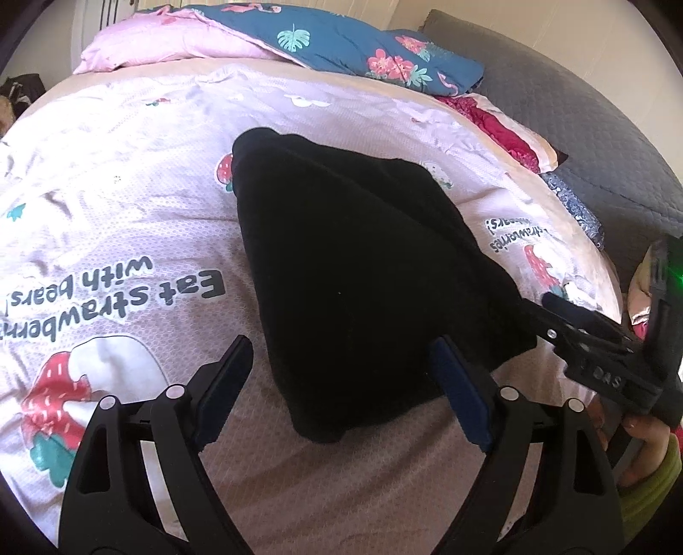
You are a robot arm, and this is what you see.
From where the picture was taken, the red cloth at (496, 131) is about 828 mm away.
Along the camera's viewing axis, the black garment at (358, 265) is 159 mm out.
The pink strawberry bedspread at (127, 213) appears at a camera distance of 186 mm.
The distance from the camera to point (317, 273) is 151 mm.
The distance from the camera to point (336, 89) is 484 mm.
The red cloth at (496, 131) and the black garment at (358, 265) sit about 1080 mm from each other.
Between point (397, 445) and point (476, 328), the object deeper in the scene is point (476, 328).
